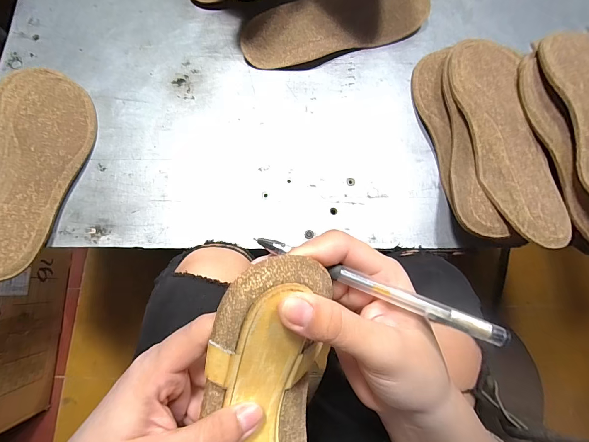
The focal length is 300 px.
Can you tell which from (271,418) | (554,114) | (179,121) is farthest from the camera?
(179,121)

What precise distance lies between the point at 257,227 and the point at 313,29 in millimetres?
269

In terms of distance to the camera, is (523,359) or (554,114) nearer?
(554,114)

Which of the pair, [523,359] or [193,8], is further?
[523,359]

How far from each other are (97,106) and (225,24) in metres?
0.210

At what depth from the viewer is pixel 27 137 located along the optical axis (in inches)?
12.77

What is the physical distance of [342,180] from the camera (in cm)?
38.2

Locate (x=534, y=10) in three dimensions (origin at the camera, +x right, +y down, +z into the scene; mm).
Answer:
(346, -306, 448)

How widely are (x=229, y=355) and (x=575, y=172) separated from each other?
352 millimetres

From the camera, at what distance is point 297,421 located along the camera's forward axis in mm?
204

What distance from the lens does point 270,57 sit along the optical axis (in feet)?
1.306

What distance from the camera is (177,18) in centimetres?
41.0

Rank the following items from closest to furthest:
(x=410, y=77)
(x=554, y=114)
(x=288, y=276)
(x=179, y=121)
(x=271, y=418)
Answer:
(x=288, y=276) < (x=271, y=418) < (x=554, y=114) < (x=179, y=121) < (x=410, y=77)

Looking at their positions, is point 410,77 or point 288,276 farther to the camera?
point 410,77

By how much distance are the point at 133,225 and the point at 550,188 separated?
442 millimetres

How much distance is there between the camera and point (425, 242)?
371mm

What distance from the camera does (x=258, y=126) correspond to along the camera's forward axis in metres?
0.385

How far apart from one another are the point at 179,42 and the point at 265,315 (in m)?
0.416

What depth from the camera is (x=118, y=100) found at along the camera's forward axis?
0.377 meters

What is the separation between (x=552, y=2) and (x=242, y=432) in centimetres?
65.7

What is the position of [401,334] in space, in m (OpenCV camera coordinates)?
(0.054, 0.057, 0.161)

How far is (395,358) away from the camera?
0.153 metres

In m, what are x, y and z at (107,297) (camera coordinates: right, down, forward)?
(-0.462, 0.186, 0.731)
